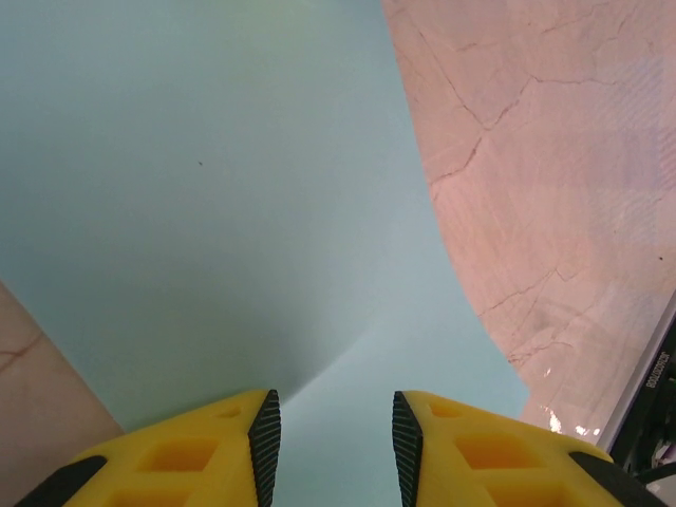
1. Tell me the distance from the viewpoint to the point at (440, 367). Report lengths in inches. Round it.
5 inches
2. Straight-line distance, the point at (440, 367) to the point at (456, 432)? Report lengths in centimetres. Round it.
7 centimetres
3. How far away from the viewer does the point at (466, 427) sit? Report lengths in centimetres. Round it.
7 centimetres
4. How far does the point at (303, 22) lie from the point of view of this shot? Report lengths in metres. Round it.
0.09 metres
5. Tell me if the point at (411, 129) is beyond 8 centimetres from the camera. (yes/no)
Yes
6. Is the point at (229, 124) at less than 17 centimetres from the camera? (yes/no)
Yes
